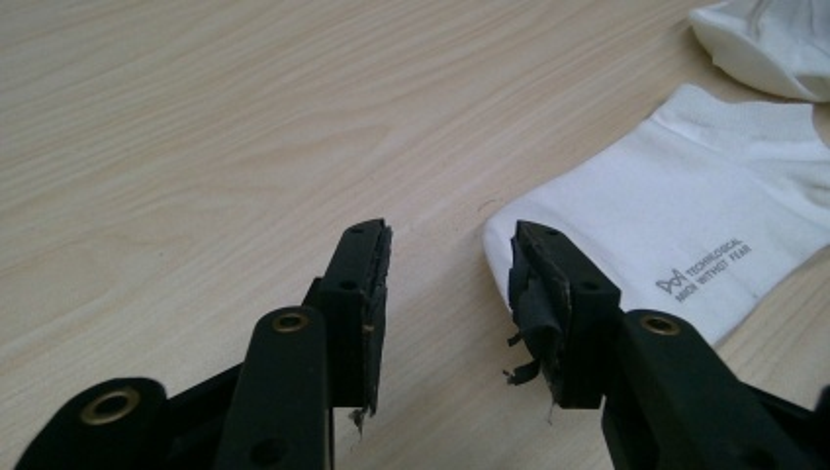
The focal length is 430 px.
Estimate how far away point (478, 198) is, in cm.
17.6
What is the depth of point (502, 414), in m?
0.134
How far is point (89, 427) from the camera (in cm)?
5.4
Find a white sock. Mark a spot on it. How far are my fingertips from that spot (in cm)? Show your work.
Where the fingertips would meet: at (451, 263), depth: about 11.4 cm
White sock: at (693, 210), depth: about 17.3 cm
Forward = object depth - fingertip depth = 17.3 - 11.4 = 5.9 cm
Right of the fingertips: about 10.5 cm
Down from the fingertips: about -1.8 cm
Distance = sqrt(forward^2 + right^2 + down^2) = sqrt(5.9^2 + 10.5^2 + (-1.8)^2) = 12.2 cm
